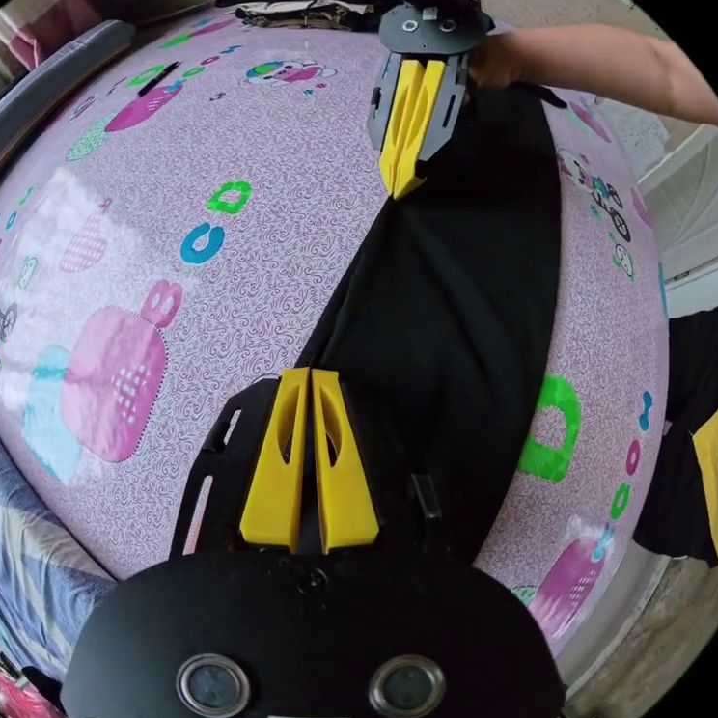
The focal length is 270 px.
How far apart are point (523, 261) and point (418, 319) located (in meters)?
0.135

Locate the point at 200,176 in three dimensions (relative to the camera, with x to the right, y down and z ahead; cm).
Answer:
(-17.9, -22.1, 24.4)

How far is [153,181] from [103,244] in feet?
0.339

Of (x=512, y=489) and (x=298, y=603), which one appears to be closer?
(x=298, y=603)

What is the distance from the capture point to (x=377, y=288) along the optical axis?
225 millimetres

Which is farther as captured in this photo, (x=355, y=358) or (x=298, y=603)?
(x=355, y=358)

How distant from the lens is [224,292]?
0.736 ft

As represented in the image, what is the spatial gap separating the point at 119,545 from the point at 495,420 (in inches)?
16.27

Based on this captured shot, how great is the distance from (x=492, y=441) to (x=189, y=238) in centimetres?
34.7

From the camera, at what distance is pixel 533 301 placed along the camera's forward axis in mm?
236

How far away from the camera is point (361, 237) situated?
24.5 centimetres

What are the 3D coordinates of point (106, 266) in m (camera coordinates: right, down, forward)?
(-0.291, -0.115, 0.220)

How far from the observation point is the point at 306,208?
0.244 m

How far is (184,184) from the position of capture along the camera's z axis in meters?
0.241

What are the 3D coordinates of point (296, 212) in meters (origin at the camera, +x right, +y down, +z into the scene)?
(-0.057, -0.144, 0.242)

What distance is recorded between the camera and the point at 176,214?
23.5 cm

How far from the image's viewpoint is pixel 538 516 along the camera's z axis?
0.221 metres

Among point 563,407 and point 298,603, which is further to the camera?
point 563,407

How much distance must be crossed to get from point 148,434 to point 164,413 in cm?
3.1

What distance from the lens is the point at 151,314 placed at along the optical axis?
0.216 metres

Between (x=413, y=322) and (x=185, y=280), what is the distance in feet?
0.711
